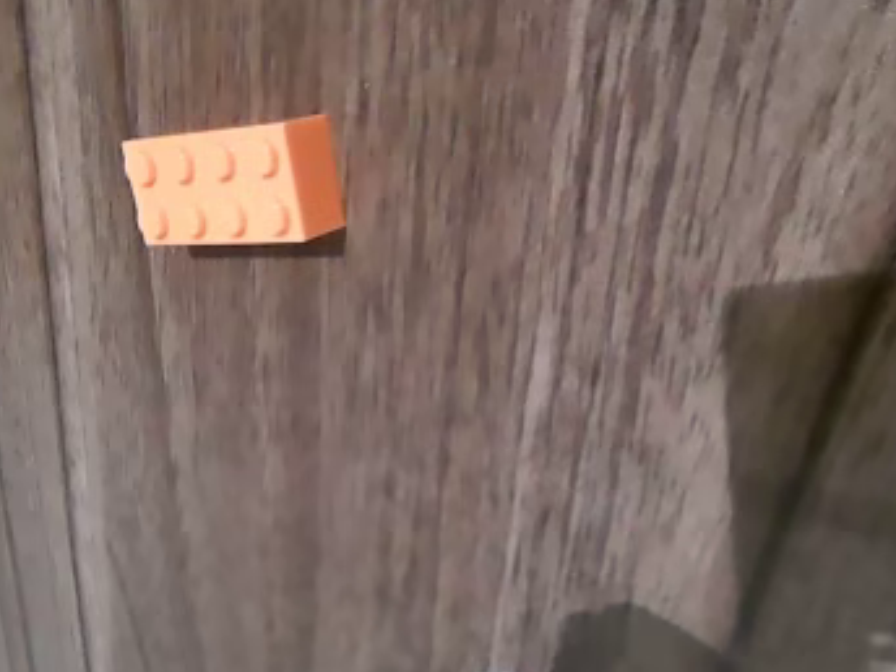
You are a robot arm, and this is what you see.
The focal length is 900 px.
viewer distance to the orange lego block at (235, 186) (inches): 5.4
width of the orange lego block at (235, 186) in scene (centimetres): 1.7
